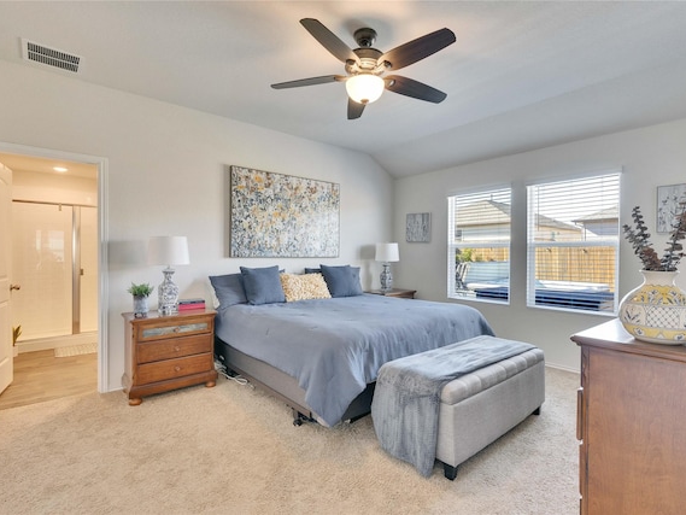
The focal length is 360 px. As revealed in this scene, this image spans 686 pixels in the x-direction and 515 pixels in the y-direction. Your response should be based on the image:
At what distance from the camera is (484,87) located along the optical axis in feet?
10.2

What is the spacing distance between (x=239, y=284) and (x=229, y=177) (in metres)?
1.18

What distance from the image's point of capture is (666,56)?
2.55 metres

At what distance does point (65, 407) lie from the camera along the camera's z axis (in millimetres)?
2916

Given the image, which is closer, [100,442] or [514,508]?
[514,508]

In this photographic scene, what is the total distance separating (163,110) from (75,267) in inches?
111

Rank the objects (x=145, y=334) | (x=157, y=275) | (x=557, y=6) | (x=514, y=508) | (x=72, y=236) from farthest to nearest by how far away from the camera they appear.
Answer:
(x=72, y=236) > (x=157, y=275) > (x=145, y=334) > (x=557, y=6) > (x=514, y=508)

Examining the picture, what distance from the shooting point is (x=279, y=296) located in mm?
3775

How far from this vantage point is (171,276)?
3428 millimetres

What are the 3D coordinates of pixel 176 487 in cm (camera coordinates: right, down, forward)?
(-87, 121, 192)

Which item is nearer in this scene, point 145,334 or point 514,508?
point 514,508

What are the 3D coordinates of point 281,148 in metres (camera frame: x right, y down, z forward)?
(-0.75, -1.33, 4.41)

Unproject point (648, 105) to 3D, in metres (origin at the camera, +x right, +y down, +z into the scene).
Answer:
(2.67, -1.33, 3.08)

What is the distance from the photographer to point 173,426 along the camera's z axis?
259 cm

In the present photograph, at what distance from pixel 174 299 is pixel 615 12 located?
3818mm

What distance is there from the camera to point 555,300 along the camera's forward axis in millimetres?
3979

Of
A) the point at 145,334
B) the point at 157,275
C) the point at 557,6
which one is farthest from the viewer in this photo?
the point at 157,275

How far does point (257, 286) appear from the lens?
12.1 ft

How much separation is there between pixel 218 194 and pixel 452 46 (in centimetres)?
269

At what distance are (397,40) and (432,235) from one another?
312cm

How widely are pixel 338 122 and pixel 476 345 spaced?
109 inches

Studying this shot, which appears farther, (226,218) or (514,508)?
(226,218)

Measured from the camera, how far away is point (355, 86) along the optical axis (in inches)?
88.9
